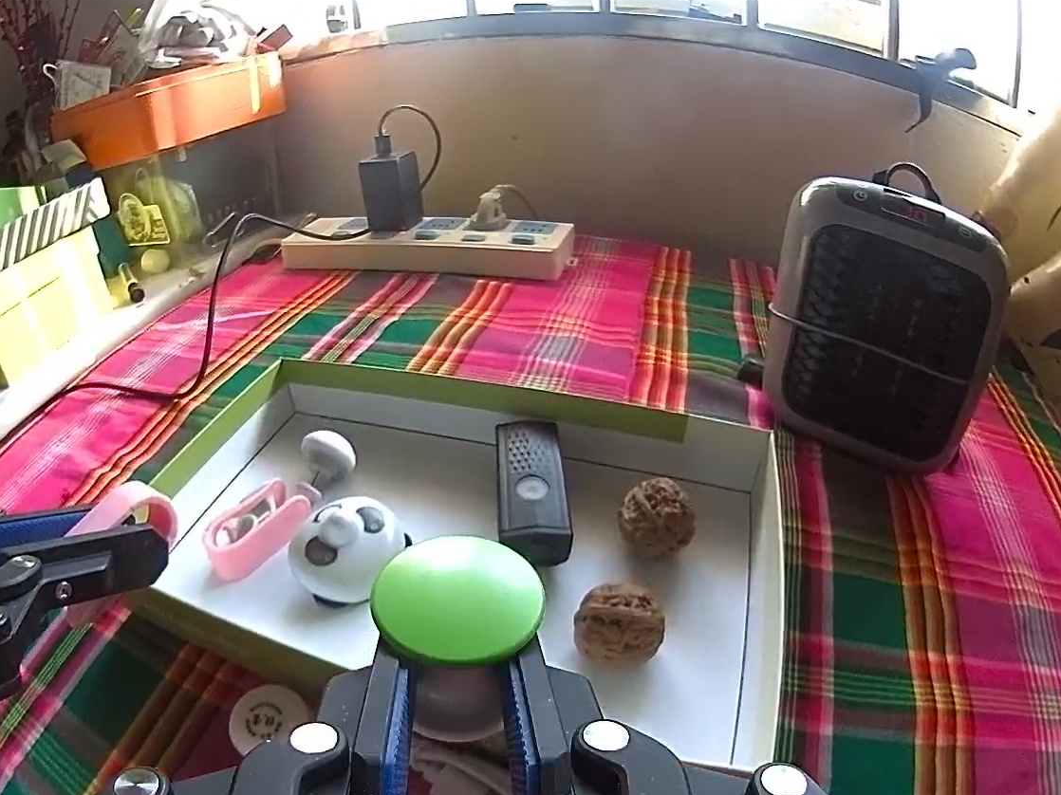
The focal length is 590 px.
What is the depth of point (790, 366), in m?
0.244
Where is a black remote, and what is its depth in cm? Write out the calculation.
Location: (530, 477)
Opposite edges: (498, 494), (566, 493)
Apparent size = sqrt((566 - 498)^2 + (494 - 493)^2) = 68 px
Real size ≈ 2.5 cm
Distance = focal length * real size / apparent size = 590 * 2.5 / 68 = 21.7 cm
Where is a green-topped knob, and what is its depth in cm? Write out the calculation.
Location: (456, 601)
Opposite edges: (370, 601), (544, 601)
Apparent size = 544 - 370 = 174 px
Real size ≈ 3.2 cm
Distance = focal length * real size / apparent size = 590 * 3.2 / 174 = 10.9 cm
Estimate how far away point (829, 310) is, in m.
0.215
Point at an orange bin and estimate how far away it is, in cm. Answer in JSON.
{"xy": [151, 118], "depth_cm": 42.6}
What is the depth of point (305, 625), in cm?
20.7
